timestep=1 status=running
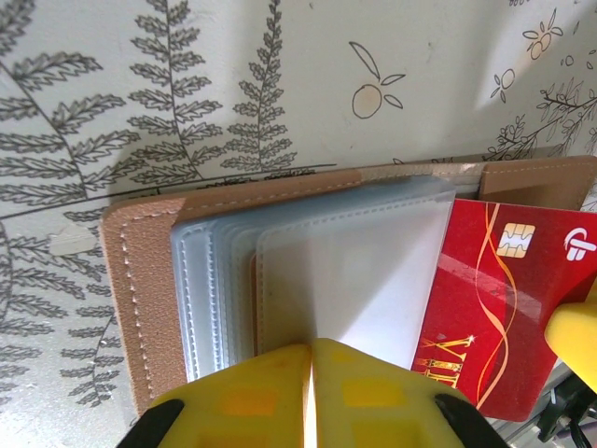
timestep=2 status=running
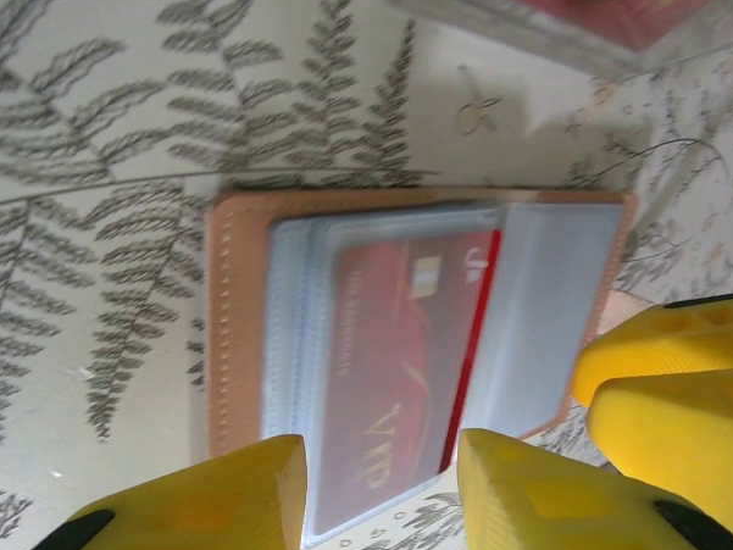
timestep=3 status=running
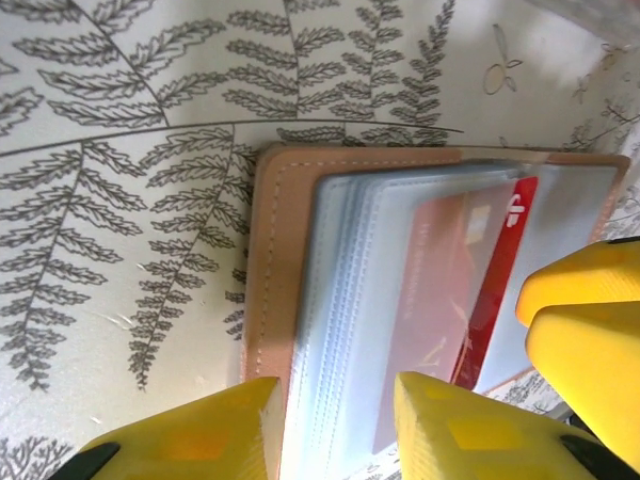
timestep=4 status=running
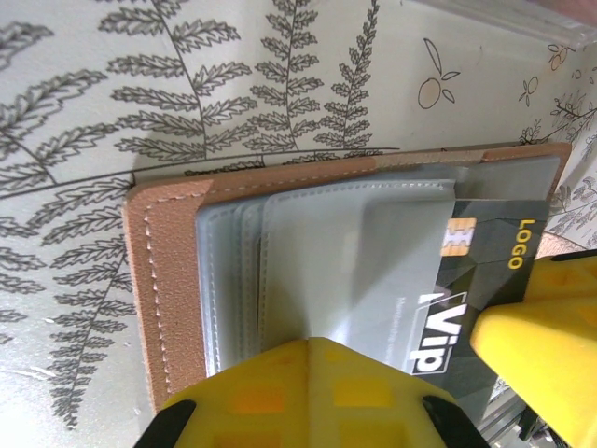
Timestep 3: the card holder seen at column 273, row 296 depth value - 9.0 centimeters.
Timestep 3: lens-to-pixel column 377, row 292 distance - 9.8 centimeters.
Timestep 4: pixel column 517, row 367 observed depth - 10.1 centimeters.
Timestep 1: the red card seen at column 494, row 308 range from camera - 11.4 centimeters.
